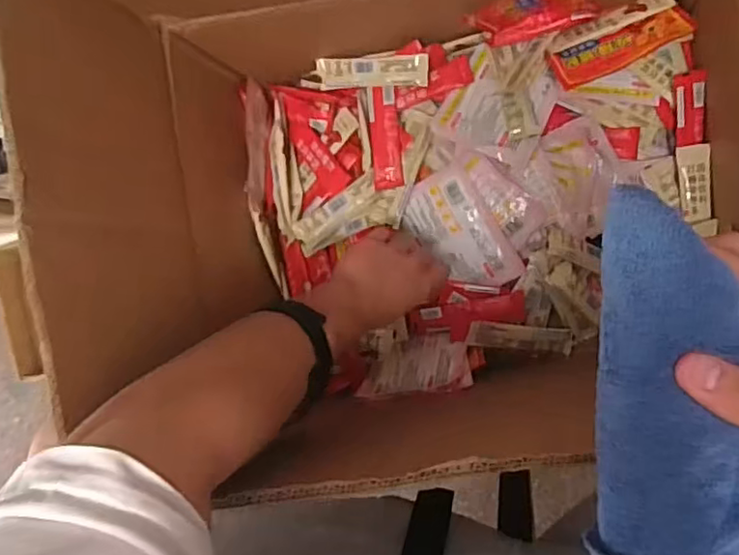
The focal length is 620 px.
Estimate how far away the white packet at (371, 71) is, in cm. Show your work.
Edges: (315, 73), (429, 69)
Real size ≈ 13.0 cm
Size in the image = √((429 - 315)² + (73 - 69)²) = 114 px
Distance from the camera = focal length × real size / size in the image = 620 × 13.0 / 114 = 70.7 cm
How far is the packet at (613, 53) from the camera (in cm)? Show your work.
Edges: (555, 76), (695, 22)
Real size ≈ 15.6 cm
Size in the image = √((695 - 555)² + (76 - 22)²) = 150 px
Distance from the camera = focal length × real size / size in the image = 620 × 15.6 / 150 = 64.5 cm
